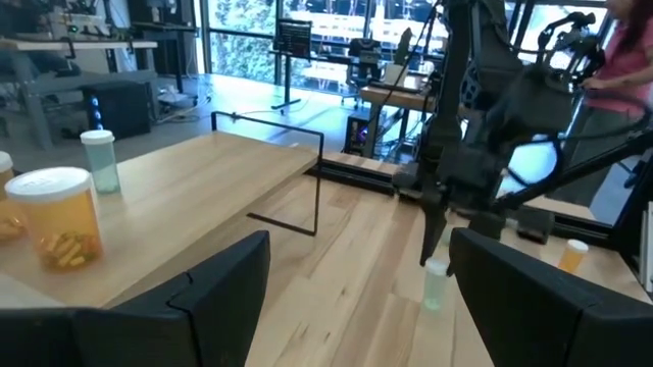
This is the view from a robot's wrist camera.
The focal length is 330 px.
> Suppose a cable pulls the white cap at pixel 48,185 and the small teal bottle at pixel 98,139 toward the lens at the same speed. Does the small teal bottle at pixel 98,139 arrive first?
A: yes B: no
B
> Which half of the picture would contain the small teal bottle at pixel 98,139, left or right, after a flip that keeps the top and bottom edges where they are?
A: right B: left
A
